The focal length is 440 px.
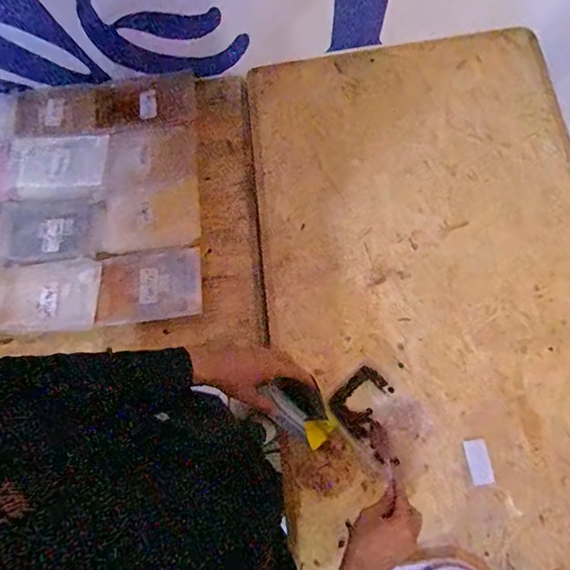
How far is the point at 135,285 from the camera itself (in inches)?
30.13

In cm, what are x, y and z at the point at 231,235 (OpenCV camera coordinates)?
(-9.9, -9.2, 81.7)

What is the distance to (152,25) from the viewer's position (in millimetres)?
752

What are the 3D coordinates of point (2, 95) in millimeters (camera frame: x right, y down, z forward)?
(-593, -399, 931)

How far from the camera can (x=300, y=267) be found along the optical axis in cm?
79.2

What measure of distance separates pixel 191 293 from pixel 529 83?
0.755m

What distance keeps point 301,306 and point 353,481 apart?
0.293 m

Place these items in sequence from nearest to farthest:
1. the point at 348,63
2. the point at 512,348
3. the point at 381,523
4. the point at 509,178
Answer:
the point at 381,523, the point at 512,348, the point at 509,178, the point at 348,63

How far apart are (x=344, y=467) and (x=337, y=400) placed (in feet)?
0.335

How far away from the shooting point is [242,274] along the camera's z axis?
795 mm

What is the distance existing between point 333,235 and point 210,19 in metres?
0.425

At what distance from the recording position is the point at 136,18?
0.732m

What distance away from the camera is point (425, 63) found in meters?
0.887

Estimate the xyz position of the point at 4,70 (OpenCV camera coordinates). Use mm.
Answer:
(-532, -407, 842)

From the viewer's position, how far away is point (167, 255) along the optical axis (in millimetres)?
775

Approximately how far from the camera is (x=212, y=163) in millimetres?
859

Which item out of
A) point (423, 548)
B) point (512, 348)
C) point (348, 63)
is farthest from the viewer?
point (348, 63)

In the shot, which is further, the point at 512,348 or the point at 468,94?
the point at 468,94

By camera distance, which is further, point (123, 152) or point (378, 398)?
point (123, 152)

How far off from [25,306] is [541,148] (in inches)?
38.48

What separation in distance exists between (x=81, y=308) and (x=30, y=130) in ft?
1.390

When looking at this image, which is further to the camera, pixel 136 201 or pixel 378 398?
pixel 136 201

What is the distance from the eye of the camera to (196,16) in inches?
29.36
